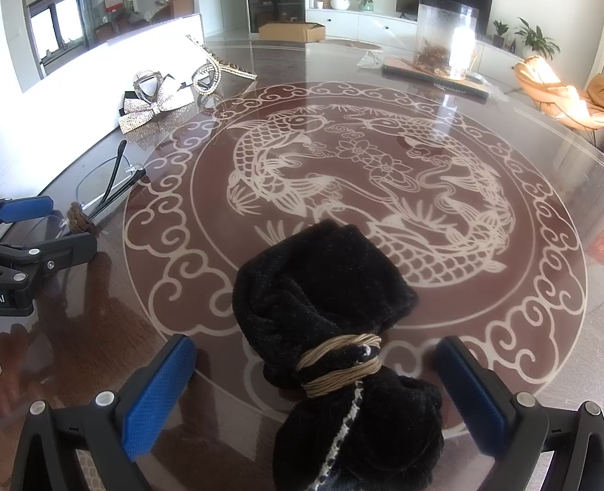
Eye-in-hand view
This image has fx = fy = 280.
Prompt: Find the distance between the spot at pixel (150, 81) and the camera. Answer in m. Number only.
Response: 0.240

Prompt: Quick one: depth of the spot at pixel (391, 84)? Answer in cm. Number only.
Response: 29.7

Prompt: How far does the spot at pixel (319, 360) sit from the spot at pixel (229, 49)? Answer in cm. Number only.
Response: 59.2

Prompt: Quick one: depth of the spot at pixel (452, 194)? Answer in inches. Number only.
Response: 6.7

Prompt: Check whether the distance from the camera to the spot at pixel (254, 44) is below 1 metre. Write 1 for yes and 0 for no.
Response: 1

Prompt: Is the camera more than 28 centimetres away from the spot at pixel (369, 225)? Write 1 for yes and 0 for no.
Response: 0

